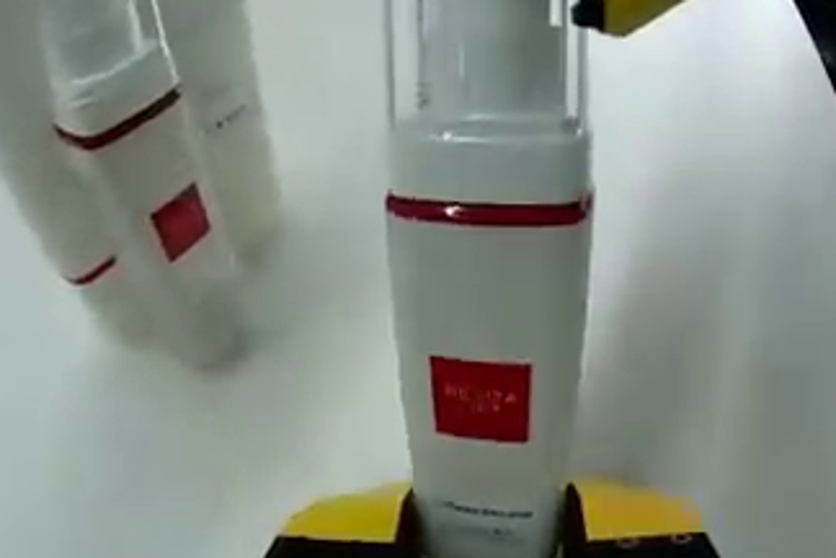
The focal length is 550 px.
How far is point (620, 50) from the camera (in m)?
0.34
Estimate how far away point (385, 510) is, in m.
0.09
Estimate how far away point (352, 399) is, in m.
0.14
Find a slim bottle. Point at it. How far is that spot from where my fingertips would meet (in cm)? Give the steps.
Where the fingertips would meet: at (469, 444), depth ≈ 12.4 cm
Slim bottle: at (491, 148), depth ≈ 6.6 cm
Forward = object depth - fingertip depth = 6.6 - 12.4 = -5.8 cm
Right of the fingertips ≈ 0.4 cm
Down from the fingertips ≈ -6.1 cm
Distance = √(forward² + right² + down²) = √((-5.8)² + 0.4² + (-6.1)²) = 8.4 cm
